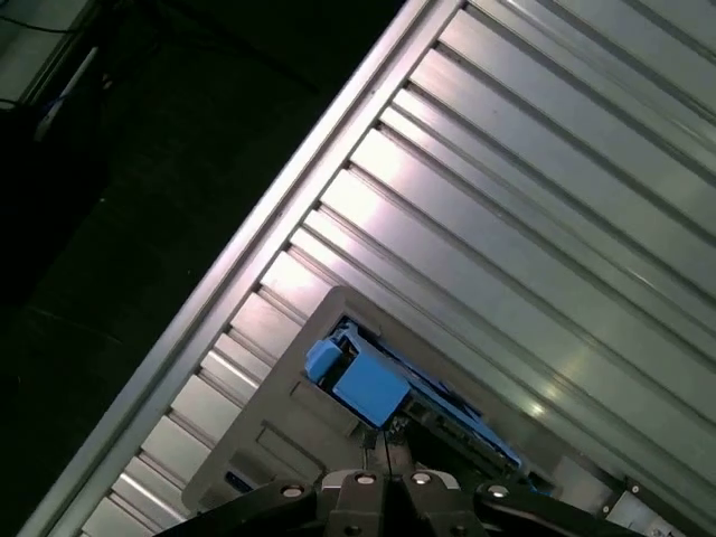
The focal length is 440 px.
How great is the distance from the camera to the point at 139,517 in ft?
1.12

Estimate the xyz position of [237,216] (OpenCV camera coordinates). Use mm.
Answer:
(-307, -145, 1127)

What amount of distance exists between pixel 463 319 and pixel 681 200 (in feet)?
0.64

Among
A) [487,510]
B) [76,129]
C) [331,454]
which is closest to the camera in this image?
[487,510]

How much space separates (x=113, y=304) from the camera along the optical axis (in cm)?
113.1

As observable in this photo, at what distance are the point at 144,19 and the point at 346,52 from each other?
535 mm

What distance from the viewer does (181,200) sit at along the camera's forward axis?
114.0 cm

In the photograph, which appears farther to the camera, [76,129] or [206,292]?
[76,129]

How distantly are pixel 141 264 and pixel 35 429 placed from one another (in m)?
0.50

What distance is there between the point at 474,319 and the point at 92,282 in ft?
3.65

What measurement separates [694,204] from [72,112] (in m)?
1.26

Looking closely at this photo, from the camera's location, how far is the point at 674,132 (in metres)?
0.34

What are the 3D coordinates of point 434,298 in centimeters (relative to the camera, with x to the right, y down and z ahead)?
(5.9, 1.9, 34.4)

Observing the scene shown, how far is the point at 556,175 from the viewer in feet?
1.13

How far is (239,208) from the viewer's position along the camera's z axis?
1128 millimetres

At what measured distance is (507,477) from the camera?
18.8 centimetres

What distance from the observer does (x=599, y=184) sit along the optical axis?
1.127ft

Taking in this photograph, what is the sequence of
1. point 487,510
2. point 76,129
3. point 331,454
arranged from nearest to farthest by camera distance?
point 487,510
point 331,454
point 76,129

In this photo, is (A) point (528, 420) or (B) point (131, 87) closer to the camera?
(A) point (528, 420)

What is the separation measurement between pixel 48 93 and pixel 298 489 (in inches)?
50.37

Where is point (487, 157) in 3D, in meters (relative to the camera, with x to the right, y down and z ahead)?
(0.101, -0.091, 0.346)

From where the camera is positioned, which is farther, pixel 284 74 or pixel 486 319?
pixel 284 74

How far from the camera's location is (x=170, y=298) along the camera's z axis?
1.12 metres
